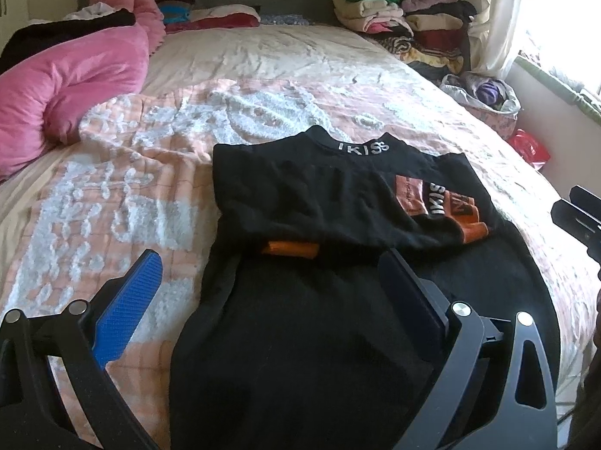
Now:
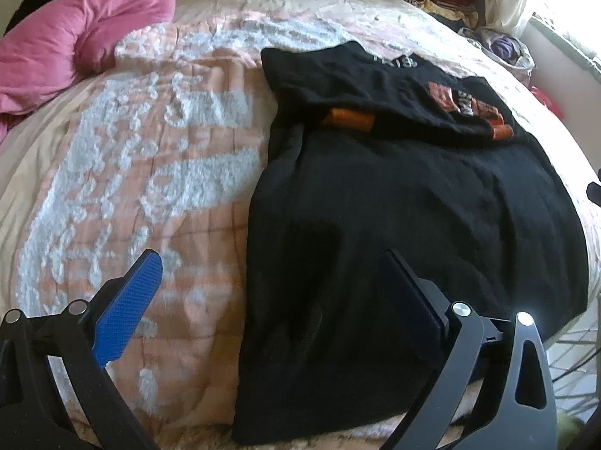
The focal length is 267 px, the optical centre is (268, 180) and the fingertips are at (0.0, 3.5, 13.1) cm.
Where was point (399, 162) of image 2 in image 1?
[337, 304]
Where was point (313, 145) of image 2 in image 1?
[245, 283]
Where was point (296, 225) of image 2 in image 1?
[212, 381]
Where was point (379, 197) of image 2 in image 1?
[304, 352]
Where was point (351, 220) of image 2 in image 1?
[267, 379]
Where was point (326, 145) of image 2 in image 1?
[260, 283]
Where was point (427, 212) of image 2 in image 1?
[357, 365]
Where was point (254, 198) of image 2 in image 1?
[177, 347]
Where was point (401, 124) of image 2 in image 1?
[349, 250]
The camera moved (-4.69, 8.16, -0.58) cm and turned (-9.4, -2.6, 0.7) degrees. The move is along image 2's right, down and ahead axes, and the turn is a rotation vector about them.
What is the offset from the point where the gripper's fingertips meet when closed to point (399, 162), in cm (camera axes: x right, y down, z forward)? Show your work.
Match in image 1: (337, 304)
Lens distortion: too large to triangulate
Estimated depth ≈ 20.9 cm
Right of the camera ≈ 11.2 cm
Down from the camera ≈ -1.6 cm
Offset = (right, down, depth) − fingertips = (11.2, -1.6, 20.9) − (0.0, 3.5, 13.1) = (11.2, -5.1, 7.8) cm
Is that point where the fingertips would close? no
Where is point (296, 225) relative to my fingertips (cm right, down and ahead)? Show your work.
Match in image 1: (212, 381)
Lens distortion: too large to triangulate
Estimated depth ≈ 16.6 cm
Right of the camera = (x − centre x) × depth ÷ focal length = (296 − 268) × 16.6 ÷ 267 = 1.7 cm
Down from the camera = (y − centre y) × depth ÷ focal length = (225 − 180) × 16.6 ÷ 267 = 2.8 cm
Offset = (right, down, depth) − fingertips = (1.7, 2.8, 16.6) − (0.0, 3.5, 13.1) = (1.7, -0.7, 3.5) cm
Is that point where the fingertips would close? no
